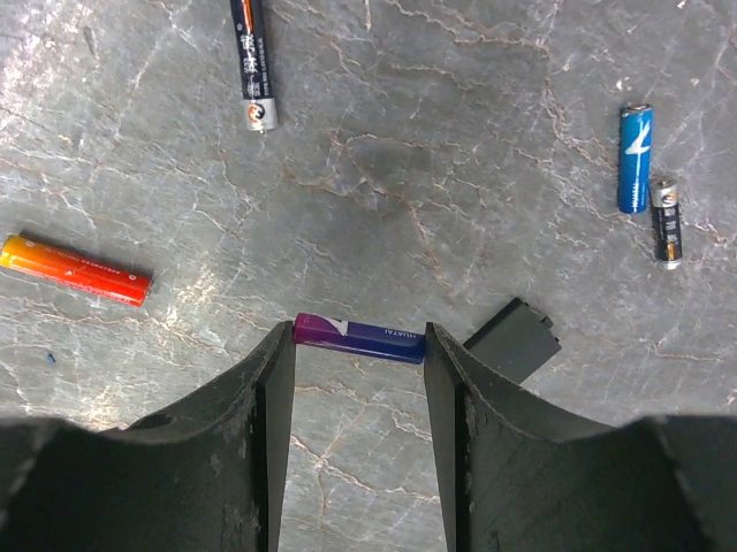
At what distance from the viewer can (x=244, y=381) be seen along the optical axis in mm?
95

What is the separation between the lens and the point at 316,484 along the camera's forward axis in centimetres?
22.0

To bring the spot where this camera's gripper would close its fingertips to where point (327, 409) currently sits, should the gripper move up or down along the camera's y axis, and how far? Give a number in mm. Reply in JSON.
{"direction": "down", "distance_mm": 42}

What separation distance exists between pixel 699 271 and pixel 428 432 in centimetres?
15.5

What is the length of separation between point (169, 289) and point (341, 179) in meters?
0.074

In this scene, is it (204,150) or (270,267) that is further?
(270,267)

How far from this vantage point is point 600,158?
181 millimetres

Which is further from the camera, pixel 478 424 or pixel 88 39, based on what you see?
pixel 88 39

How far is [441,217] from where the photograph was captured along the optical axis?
176 mm

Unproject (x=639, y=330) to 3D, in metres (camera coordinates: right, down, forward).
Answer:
(0.139, 0.027, 0.227)

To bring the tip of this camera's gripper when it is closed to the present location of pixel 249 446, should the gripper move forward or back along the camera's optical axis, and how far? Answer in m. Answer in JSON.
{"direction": "back", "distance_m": 0.066}

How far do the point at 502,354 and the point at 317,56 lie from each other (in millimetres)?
146

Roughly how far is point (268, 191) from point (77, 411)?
11.5 cm

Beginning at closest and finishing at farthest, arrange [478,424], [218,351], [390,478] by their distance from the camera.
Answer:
1. [478,424]
2. [218,351]
3. [390,478]

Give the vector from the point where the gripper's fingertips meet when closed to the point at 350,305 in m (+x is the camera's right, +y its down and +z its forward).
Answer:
(-0.004, -0.007, 0.033)

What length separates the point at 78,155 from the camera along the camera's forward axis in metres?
0.139

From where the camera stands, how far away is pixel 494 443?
0.070 m

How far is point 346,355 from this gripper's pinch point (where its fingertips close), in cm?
4.6

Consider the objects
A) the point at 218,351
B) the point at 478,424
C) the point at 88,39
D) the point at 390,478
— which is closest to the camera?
the point at 478,424

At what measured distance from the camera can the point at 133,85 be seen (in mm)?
134

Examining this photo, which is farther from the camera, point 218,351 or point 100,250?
point 218,351

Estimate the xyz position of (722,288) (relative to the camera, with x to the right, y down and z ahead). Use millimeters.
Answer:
(183, 6, 228)

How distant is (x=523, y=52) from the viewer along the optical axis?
156mm

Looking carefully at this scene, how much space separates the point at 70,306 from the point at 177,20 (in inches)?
4.02

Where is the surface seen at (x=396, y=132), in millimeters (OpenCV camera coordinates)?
(11, -51, 158)

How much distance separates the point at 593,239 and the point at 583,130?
1.94 inches

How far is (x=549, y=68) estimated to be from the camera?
0.528 feet
